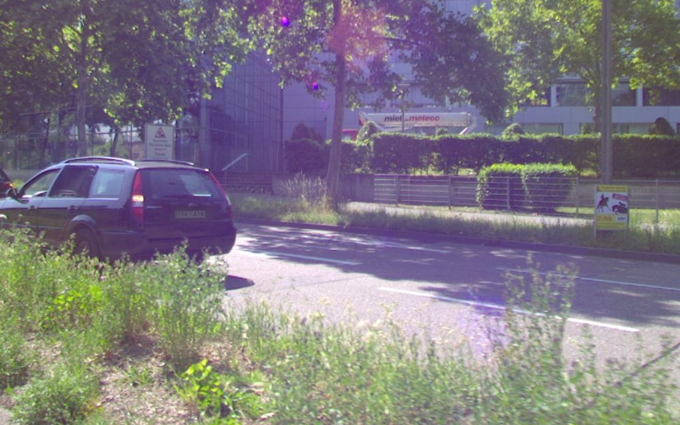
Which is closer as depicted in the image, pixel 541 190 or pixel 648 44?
pixel 541 190

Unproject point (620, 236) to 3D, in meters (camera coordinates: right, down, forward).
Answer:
(5.54, 0.45, 13.25)

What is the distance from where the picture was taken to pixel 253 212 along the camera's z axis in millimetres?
7897

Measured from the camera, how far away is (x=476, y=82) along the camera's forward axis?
16.9 m

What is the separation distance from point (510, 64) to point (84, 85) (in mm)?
19852

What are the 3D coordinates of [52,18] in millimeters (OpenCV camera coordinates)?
(-10520, -6894, 23890)

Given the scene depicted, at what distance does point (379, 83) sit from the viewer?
18.1 metres

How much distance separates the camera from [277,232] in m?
8.29

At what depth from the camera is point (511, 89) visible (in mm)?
18998

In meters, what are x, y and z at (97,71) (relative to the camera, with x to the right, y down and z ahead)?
(-10.43, -5.90, 28.27)

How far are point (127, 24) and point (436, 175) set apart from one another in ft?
48.0

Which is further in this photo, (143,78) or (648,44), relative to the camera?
(648,44)

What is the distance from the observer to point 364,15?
21.3 m

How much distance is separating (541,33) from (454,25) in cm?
2119

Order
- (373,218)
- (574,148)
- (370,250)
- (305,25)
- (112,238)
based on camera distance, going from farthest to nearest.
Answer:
(574,148) → (305,25) → (373,218) → (370,250) → (112,238)

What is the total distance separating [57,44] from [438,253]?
2239cm

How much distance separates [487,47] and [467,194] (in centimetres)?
1189

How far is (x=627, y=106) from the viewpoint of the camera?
6448 cm

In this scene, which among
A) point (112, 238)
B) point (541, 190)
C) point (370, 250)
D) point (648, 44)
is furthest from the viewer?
point (648, 44)

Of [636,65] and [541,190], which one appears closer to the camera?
[541,190]

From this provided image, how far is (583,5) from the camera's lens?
3693 centimetres

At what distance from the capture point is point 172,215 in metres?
7.22

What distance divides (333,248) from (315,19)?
11.9 metres
